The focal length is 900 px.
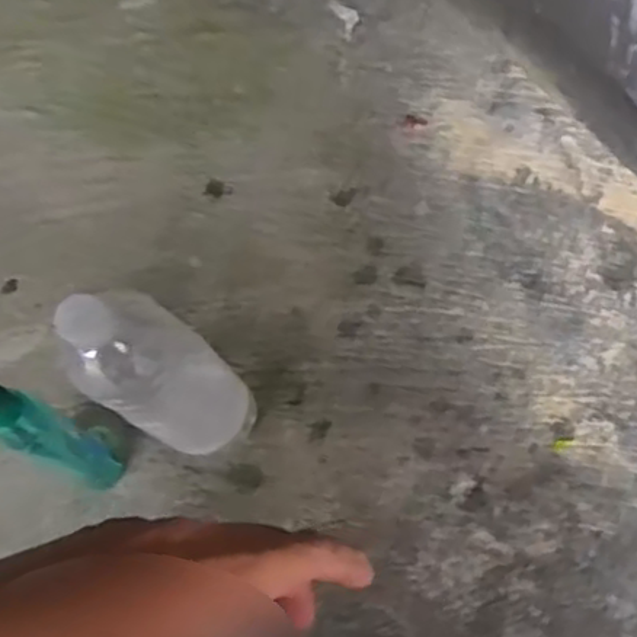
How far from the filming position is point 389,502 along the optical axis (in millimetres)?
763

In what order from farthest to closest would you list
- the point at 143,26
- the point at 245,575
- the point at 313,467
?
the point at 143,26, the point at 313,467, the point at 245,575

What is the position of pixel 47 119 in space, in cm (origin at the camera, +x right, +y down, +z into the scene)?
(-25.7, -19.2, 95.0)

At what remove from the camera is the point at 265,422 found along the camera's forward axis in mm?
810

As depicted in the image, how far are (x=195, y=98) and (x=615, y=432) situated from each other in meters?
0.529

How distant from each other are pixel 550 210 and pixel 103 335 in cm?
43.3

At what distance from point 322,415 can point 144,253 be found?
9.11 inches

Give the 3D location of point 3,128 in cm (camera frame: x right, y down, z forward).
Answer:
(-29.8, -18.3, 95.3)

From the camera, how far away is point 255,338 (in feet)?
2.773

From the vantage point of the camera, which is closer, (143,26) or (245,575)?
(245,575)

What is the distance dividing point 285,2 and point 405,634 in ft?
2.116

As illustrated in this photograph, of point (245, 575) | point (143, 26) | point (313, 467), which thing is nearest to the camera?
point (245, 575)

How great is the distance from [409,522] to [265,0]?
22.14 inches

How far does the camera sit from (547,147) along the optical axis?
858 mm

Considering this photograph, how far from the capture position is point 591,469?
73.5 centimetres

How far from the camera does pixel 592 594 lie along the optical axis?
0.696 metres

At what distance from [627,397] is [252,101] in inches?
18.59

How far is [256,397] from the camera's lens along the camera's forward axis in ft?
2.678

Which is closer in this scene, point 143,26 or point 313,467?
point 313,467

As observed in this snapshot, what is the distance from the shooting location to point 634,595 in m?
0.692

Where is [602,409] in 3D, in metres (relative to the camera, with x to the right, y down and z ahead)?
(0.249, 0.080, 0.753)

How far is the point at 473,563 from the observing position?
725 millimetres
